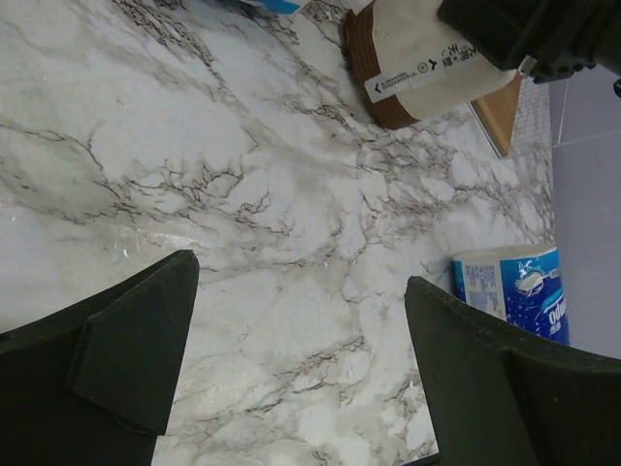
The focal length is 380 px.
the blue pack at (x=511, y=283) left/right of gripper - right
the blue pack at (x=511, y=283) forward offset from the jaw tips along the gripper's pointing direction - 127mm
